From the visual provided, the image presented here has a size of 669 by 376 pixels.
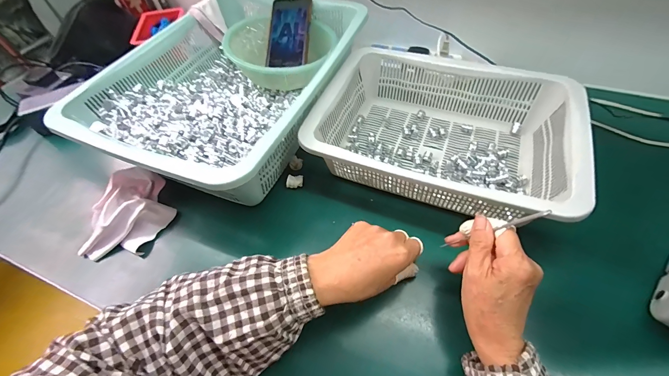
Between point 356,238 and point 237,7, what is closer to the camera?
point 356,238

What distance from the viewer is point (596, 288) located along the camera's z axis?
0.419 m

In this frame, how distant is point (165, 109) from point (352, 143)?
0.910 ft

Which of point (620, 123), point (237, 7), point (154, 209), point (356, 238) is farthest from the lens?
point (237, 7)

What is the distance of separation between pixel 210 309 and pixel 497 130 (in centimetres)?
47.5

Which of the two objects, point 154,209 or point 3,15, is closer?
point 154,209

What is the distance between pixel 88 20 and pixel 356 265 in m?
0.788

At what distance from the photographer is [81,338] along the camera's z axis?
0.232 m

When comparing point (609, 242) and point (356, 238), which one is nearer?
point (356, 238)

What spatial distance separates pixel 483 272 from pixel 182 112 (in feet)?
1.391

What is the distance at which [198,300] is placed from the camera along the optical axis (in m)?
0.256

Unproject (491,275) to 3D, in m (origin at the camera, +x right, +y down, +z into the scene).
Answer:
(0.135, 0.076, 0.253)

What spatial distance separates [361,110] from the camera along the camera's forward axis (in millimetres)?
510

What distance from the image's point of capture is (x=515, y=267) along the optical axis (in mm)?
243

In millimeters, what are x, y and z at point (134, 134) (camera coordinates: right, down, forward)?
(-260, -70, 383)

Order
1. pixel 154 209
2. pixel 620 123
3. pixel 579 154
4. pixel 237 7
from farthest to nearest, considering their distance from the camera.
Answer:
pixel 237 7, pixel 620 123, pixel 154 209, pixel 579 154

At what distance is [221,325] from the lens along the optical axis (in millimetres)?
253

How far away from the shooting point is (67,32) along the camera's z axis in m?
0.593

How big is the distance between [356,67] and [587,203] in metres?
0.345

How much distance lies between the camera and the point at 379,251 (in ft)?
0.931

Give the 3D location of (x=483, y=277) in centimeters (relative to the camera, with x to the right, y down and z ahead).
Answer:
(12.9, 7.7, 25.4)

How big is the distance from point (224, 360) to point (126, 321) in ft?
0.297

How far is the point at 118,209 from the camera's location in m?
0.388
